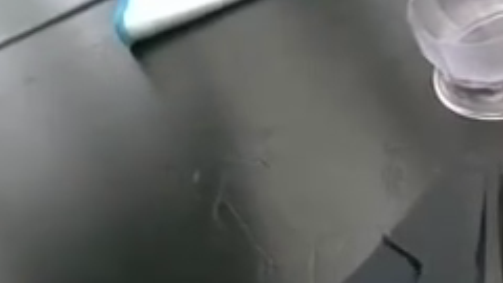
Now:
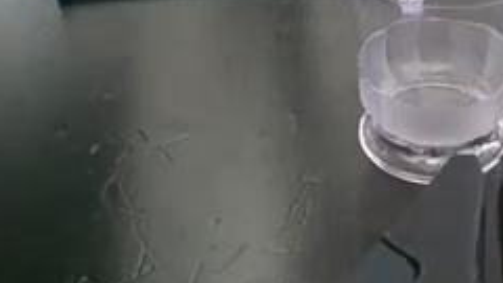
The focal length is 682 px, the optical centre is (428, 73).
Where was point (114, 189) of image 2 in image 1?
[225, 207]
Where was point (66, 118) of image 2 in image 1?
[167, 156]
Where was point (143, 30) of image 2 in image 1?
[213, 55]
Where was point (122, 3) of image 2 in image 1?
[188, 36]
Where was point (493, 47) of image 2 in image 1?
out of view
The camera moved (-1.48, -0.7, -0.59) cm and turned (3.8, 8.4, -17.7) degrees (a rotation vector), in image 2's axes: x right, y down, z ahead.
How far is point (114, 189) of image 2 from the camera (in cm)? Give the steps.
Same point in image 1: (225, 207)
Lens distortion: small
Corrected for the turn = (225, 207) rotated by (-3.8, -8.4, 17.7) degrees = (67, 174)
Parallax in x = 67 - 114 = -47 px
Pixels from centre = 67 - 428 = -361 px
Depth = (focal length * move right - pixels from centre * move ahead) / parallax = (682 * (-1.48) - (-361) * (-0.59)) / (-47) = (-1009.36 - 212.99) / (-47) = -1222.35 / (-47) = 26.0 cm
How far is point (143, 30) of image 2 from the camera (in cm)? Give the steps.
Same point in image 1: (213, 55)
Lens distortion: small
Corrected for the turn = (213, 55) rotated by (-3.8, -8.4, 17.7) degrees = (109, 16)
Parallax in x = 109 - 143 = -34 px
Pixels from centre = 109 - 428 = -319 px
Depth = (focal length * move right - pixels from centre * move ahead) / parallax = (682 * (-1.48) - (-319) * (-0.59)) / (-34) = (-1009.36 - 188.21) / (-34) = -1197.57 / (-34) = 35.2 cm
